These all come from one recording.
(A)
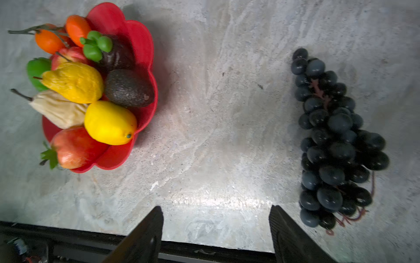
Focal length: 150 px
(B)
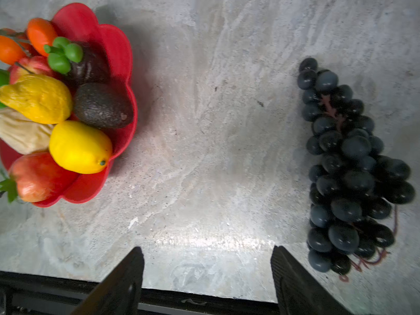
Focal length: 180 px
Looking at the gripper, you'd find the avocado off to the left in this shot.
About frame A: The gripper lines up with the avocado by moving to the left.
